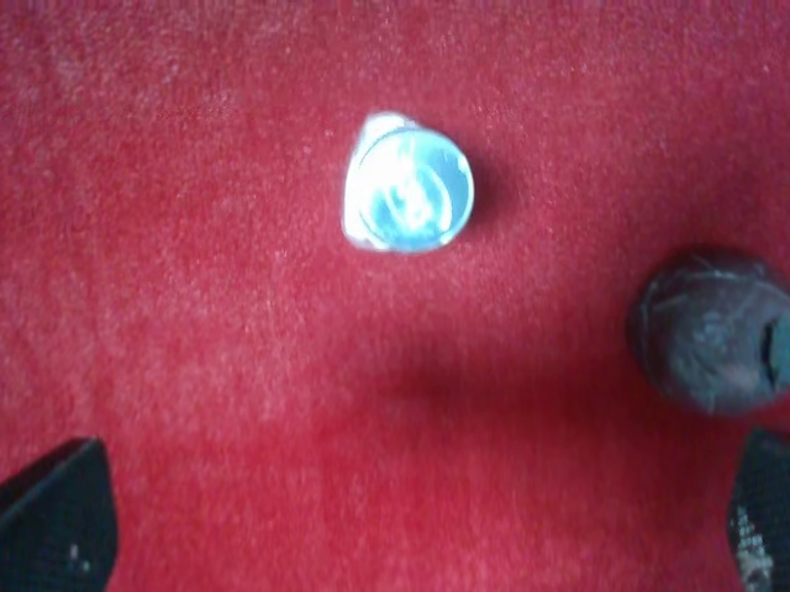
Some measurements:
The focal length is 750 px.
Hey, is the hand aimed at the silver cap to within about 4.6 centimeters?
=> Yes.
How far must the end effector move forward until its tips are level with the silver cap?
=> 8.3 centimeters.
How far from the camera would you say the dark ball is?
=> 24.4 centimeters.
